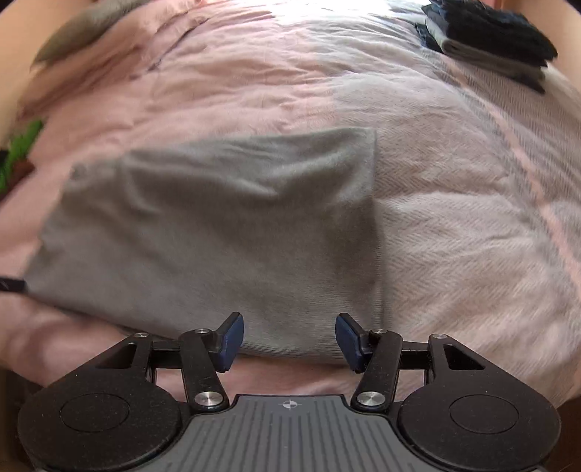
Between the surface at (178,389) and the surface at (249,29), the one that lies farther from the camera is the surface at (249,29).
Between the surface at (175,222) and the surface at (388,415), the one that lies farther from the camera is the surface at (175,222).
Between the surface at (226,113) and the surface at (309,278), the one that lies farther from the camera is the surface at (226,113).
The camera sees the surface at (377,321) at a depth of 0.179 metres.
